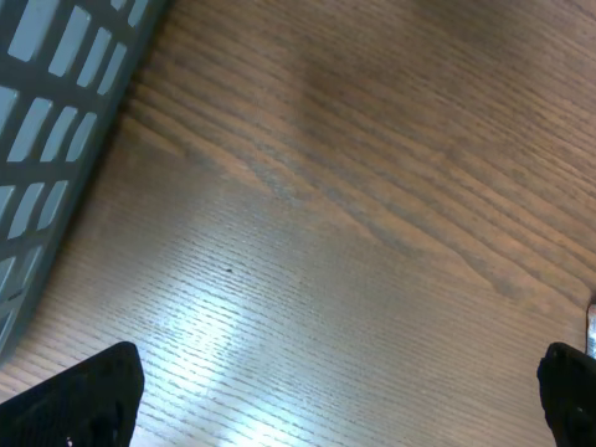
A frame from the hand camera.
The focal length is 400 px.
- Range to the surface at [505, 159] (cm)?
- around 25.4cm
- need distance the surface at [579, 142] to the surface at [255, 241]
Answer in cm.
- around 22.6cm
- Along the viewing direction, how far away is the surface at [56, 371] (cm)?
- around 27.4cm
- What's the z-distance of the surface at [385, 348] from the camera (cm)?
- around 26.8cm
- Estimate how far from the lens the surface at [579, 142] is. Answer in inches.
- around 9.9in
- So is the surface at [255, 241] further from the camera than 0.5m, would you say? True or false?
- false
